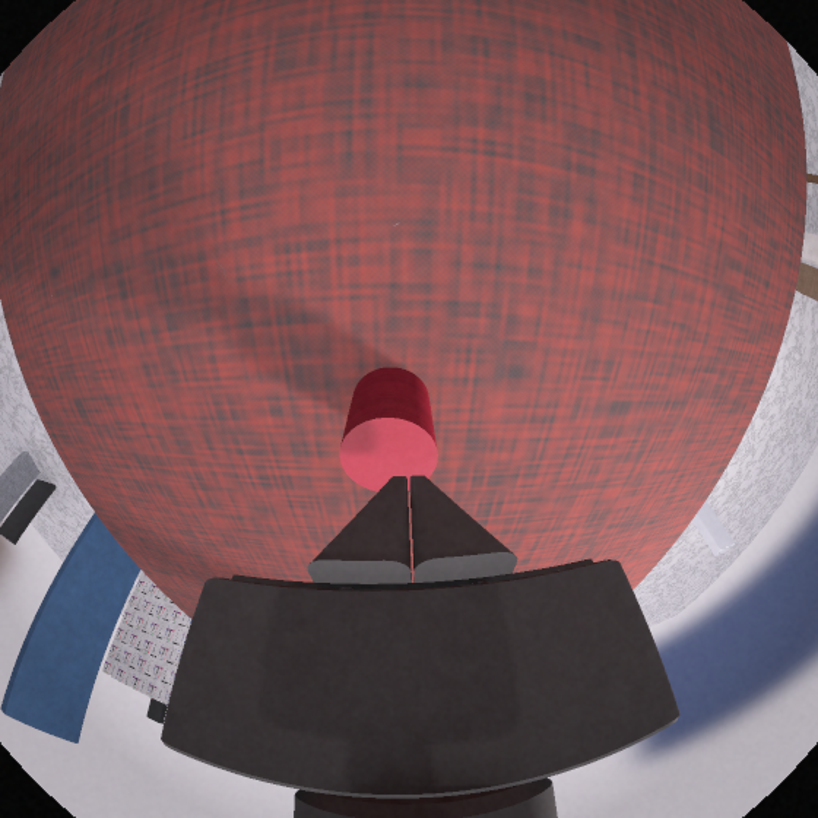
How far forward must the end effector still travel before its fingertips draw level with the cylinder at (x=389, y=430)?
1.4 centimeters
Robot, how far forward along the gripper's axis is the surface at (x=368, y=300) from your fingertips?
6.1 centimeters
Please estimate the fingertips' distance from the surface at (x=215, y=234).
14.8 centimeters
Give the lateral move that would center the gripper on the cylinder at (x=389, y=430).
left 0.7 centimeters
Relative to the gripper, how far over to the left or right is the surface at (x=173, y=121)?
left 11.5 centimeters
